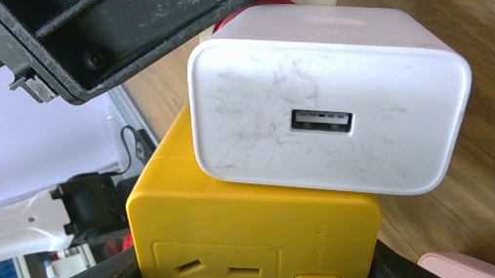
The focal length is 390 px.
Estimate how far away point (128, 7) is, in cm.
11.5
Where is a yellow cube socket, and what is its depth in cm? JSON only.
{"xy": [255, 268], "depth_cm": 9.4}
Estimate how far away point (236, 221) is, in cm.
8.6
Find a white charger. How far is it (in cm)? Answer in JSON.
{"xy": [333, 98], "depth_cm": 7.3}
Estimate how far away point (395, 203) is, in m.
0.200
